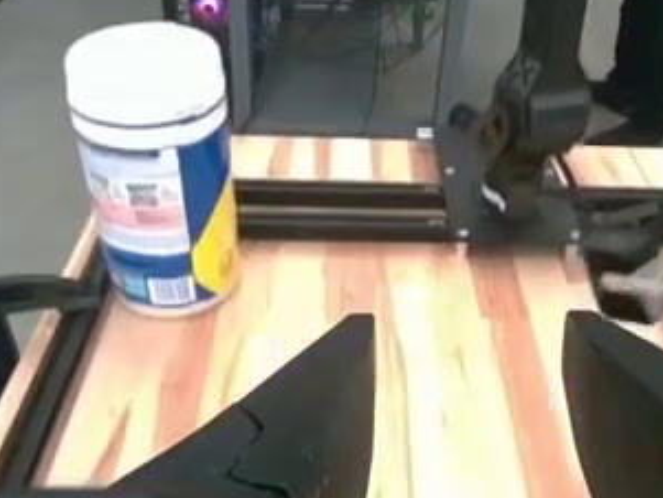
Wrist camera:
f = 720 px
How far from the camera would you say the surface at x=139, y=190 is?
a: 20.5 inches
b: 36.2 inches
a
Estimate depth: the surface at x=362, y=406.
a: 2.4 inches
b: 3.5 inches
c: 1.7 inches
b
In the actual world, the surface at x=362, y=406 is how far from the surface at x=221, y=217?
a: 36.8 inches
b: 19.4 inches
b
Depth to the surface at x=406, y=404, please.
a: 21.0 inches
b: 14.9 inches
c: 29.5 inches
a
The surface at x=188, y=139 is how far from the camera?
a: 10.1 inches
b: 20.0 inches
b
